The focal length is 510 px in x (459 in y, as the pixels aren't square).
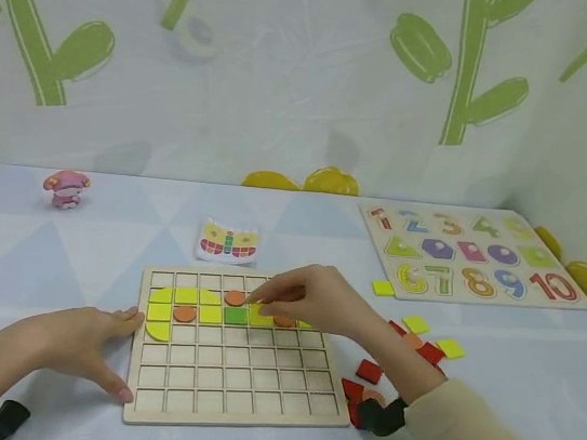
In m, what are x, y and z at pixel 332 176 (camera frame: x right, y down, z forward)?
(0.063, -0.079, 0.844)

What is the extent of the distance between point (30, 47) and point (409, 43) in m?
0.514

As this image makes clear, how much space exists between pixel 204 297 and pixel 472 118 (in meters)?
0.522

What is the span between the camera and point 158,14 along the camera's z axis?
25.49 inches

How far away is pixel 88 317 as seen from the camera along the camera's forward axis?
0.450 meters

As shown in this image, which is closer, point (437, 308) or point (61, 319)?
point (61, 319)

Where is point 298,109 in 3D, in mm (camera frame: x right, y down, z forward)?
(5, -183, 766)

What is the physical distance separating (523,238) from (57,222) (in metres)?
0.709

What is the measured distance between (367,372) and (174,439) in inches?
8.70

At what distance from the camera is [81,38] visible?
648 millimetres

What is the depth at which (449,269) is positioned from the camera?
0.737 m

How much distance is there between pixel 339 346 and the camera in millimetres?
581

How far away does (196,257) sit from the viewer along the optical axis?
2.143 feet

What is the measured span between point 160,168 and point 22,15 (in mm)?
289

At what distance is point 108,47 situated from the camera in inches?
26.14

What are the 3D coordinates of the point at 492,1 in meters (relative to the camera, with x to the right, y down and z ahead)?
(0.262, -0.323, 0.704)

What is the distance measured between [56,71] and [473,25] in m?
0.573

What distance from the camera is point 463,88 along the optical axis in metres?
0.784

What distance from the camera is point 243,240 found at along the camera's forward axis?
2.296 ft
